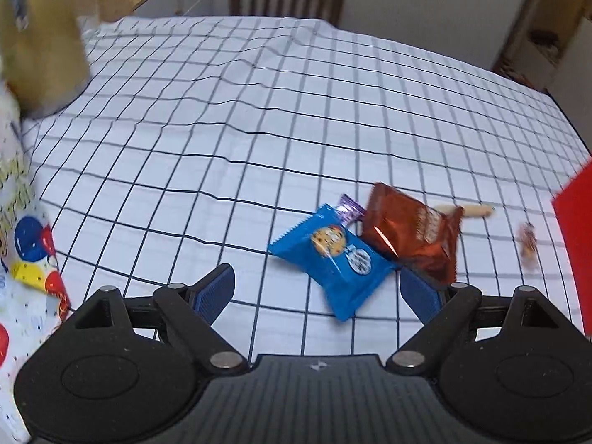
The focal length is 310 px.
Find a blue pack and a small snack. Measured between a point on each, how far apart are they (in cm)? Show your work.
Blue pack: at (320, 246), depth ≈ 21.8 cm
Small snack: at (400, 227), depth ≈ 24.1 cm
Difference across the image ≈ 6.5 cm
Depth difference = 24.1 - 21.8 = 2.3 cm
Straight-line distance = sqrt(difference across the image^2 + depth difference^2) = sqrt(6.5^2 + 2.3^2) = 6.9 cm
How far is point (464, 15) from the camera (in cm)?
100.0
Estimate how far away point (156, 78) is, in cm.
37.1
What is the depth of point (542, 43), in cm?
201.6
